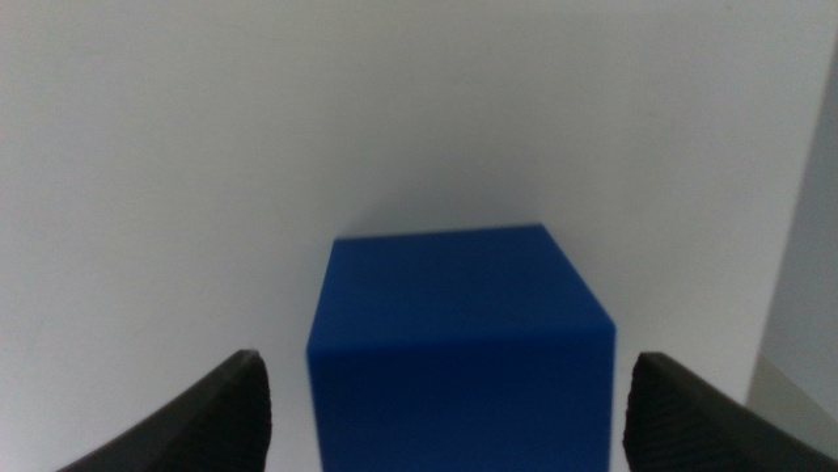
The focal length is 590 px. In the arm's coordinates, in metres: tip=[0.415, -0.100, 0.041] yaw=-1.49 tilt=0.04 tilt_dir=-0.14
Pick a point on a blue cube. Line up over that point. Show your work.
Blue cube: pixel (461, 341)
Going straight down, the gripper lands at: (452, 392)
Error right in the picture ≈ 0.001 m
Error up in the picture ≈ 0.014 m
Picture right, in the arm's axes = (cos(yaw), sin(yaw)) = (cos(-1.49), sin(-1.49)) = (0.081, -0.997)
Picture up, in the arm's axes = (-sin(yaw), cos(yaw)) = (0.997, 0.081)
Move = error right * picture right + error up * picture up = 0.001 * (0.081, -0.997) + 0.014 * (0.997, 0.081) = (0.014, 0.000) m
New position = tip + move = (0.415, -0.100) + (0.014, 0.000) = (0.429, -0.100) m
Length of the move = sqrt(0.014^2 + 0.000^2) = 0.014 m
Lined up before the move (within 0.02 m)? 0.014 < 0.02, so yes
